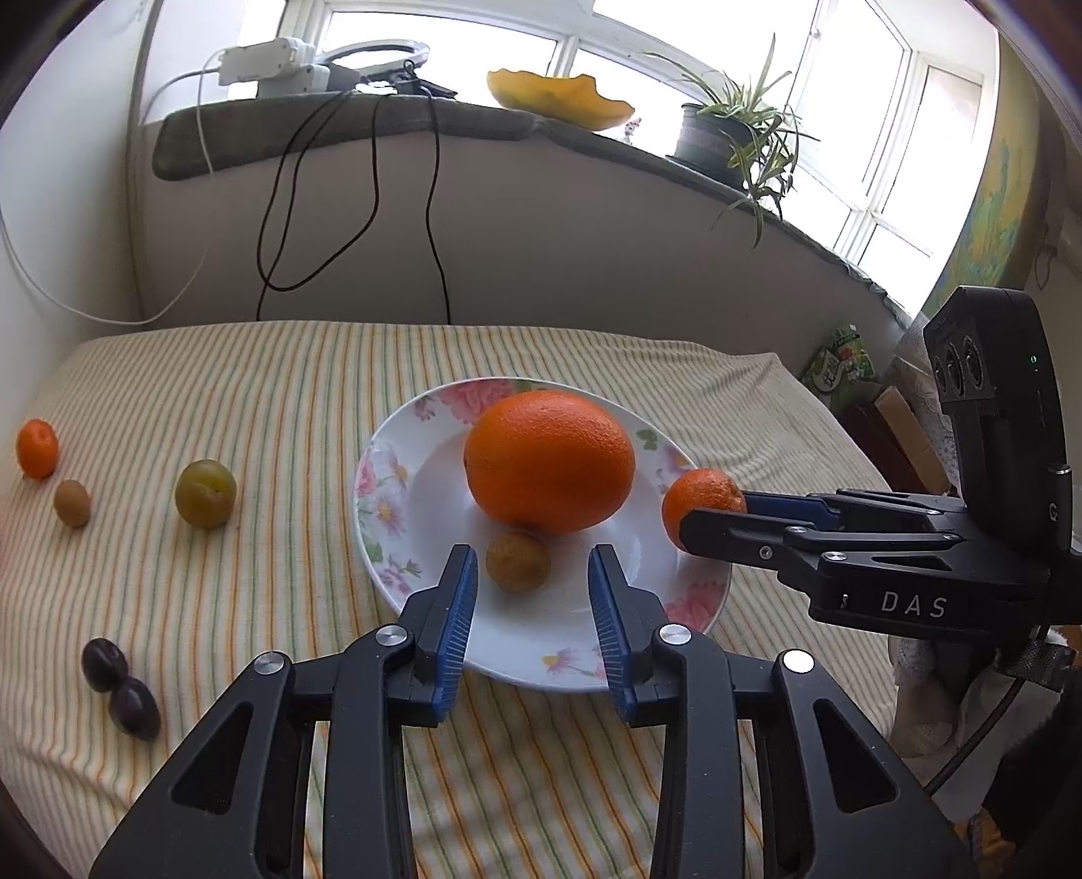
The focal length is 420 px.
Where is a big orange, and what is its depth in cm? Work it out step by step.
Pixel: (550, 462)
Endpoints: (465, 446), (633, 474)
Apparent span = √((633 − 465)² + (474 − 446)²) = 170 px
True span ≈ 7.2 cm
Depth = focal length × true span ÷ apparent span = 420 × 7.2 ÷ 170 = 17.8 cm
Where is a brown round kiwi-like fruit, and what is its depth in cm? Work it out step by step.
Pixel: (516, 560)
Endpoints: (496, 539), (541, 584)
Apparent span = √((541 − 496)² + (584 − 539)²) = 64 px
True span ≈ 2.6 cm
Depth = focal length × true span ÷ apparent span = 420 × 2.6 ÷ 64 = 17.1 cm
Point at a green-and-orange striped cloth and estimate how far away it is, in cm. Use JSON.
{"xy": [535, 786], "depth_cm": 11.4}
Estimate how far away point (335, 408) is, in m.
0.231
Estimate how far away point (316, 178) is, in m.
0.302
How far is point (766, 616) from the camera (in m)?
0.195
